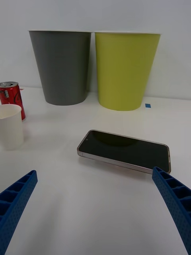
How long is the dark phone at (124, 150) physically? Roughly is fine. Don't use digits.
sixteen centimetres

